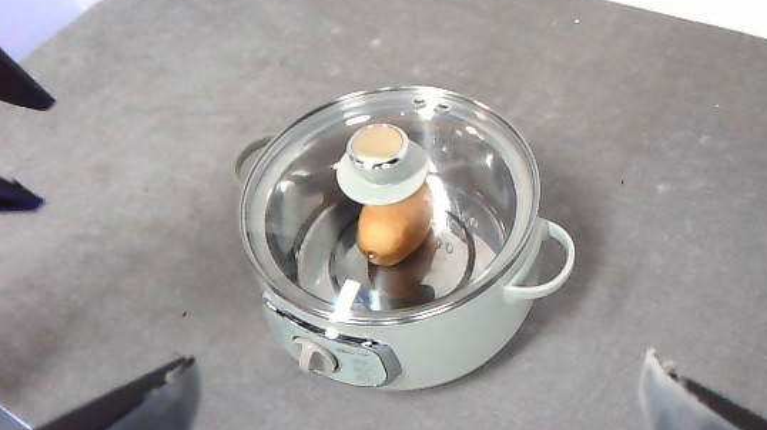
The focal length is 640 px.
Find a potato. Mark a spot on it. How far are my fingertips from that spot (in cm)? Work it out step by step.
Where the fingertips would meet: at (432, 373), depth ≈ 13.4 cm
Potato: at (394, 228), depth ≈ 53.2 cm
Ahead = object depth − fingertip depth = 53.2 − 13.4 = 39.8 cm
Right of the fingertips ≈ -3.3 cm
Down from the fingertips ≈ -4.4 cm
Distance = √(ahead² + right² + down²) = √(39.8² + (-3.3)² + (-4.4)²) = 40.2 cm
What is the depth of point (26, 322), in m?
0.63
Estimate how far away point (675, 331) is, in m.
0.57
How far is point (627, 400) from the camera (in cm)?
54.1
